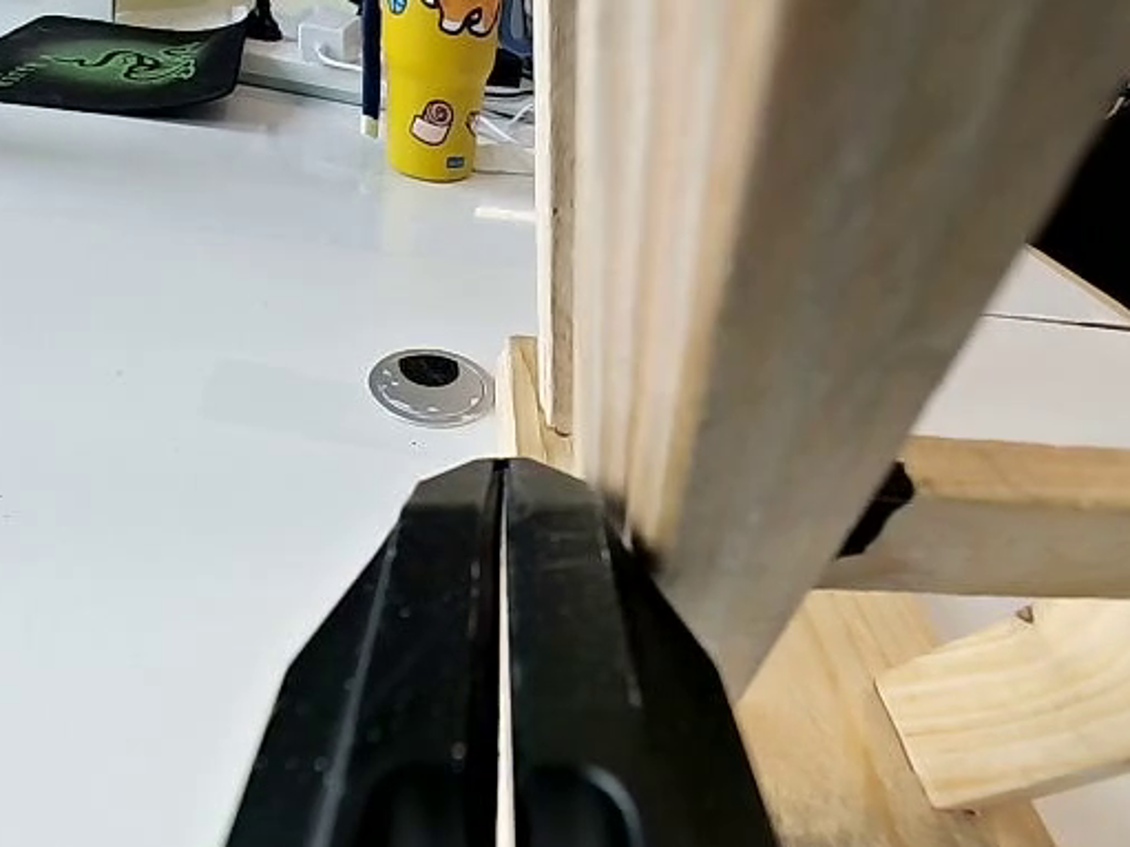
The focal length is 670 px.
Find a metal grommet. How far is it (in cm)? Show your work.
Position in the image: (427, 385)
Edge pixels: (370, 388), (492, 388)
Span in the image = 492 − 370 = 122 px
Real span ≈ 5.6 cm
Distance from the camera = focal length × real span ÷ span in the image = 670 × 5.6 ÷ 122 = 30.8 cm
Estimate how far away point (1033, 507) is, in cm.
8.9
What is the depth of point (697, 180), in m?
0.055
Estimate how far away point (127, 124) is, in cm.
50.3
